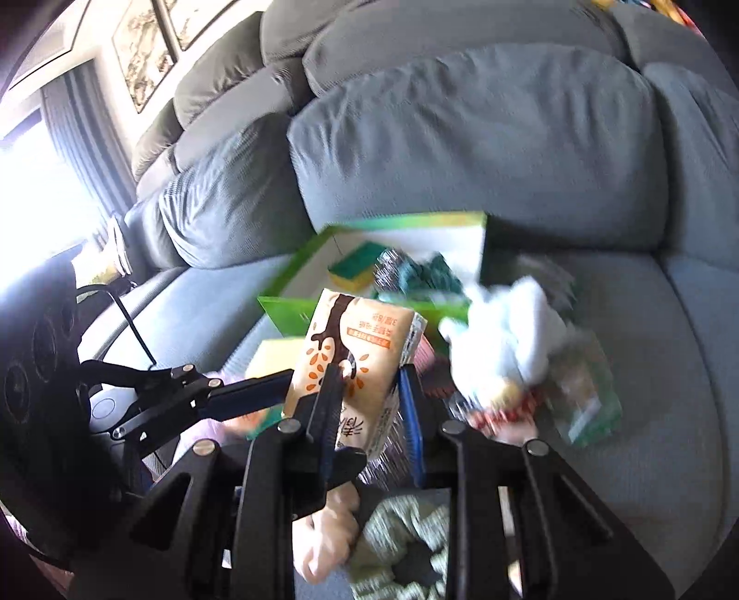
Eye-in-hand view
Q1. How far is the green box at pixel [286, 309] away from the spot at pixel [229, 489]?
A1. 0.298 meters

Q2. the camera and the spot at pixel [256, 277] less than 1 meter apart? Return a boolean.
A2. True

Q3. What's the depth of the spot at pixel [443, 290] in this frame?
A3. 0.327 meters

